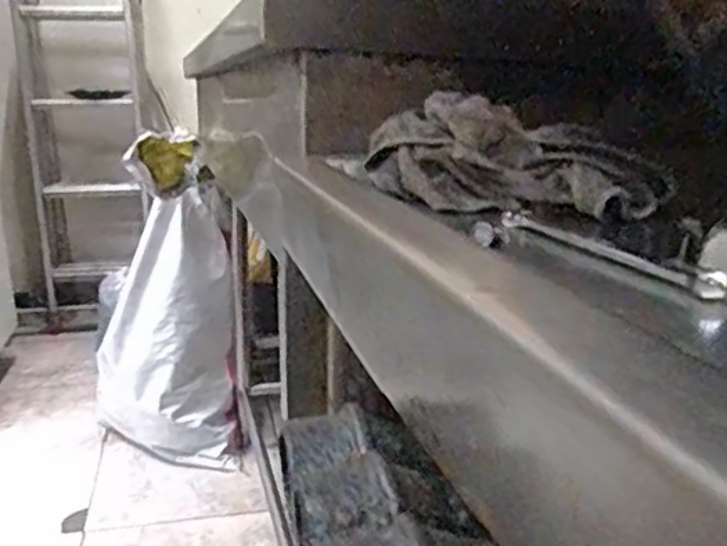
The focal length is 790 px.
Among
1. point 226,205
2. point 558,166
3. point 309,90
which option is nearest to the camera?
point 558,166

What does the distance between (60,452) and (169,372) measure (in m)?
0.389

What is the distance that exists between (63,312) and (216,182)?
4.670ft

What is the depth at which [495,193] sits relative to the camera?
1.349 ft

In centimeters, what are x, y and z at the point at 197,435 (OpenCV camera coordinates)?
(-37.5, 36.8, 178.8)

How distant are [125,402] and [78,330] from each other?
1.086 m

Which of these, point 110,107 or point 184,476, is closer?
point 184,476

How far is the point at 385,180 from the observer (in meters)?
0.446

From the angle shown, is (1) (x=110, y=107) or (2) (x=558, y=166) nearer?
(2) (x=558, y=166)

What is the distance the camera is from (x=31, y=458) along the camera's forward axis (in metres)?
1.906

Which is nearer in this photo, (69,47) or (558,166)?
(558,166)

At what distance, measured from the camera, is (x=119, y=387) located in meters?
1.827

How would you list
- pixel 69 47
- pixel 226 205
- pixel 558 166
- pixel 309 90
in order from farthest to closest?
pixel 69 47, pixel 226 205, pixel 309 90, pixel 558 166

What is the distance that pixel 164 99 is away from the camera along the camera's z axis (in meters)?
2.773

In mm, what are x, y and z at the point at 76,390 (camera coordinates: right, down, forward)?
(-833, 340, 2303)

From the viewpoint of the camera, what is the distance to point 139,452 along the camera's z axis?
1826 mm

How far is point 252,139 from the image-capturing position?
5.220 feet

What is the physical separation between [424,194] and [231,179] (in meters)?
1.257

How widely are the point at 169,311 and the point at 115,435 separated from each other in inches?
14.59

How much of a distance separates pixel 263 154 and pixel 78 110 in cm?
142.7

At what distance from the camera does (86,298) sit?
2.778m

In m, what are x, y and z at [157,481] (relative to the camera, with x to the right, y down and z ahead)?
(-0.458, 0.463, 1.759)

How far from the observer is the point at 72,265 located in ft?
9.018
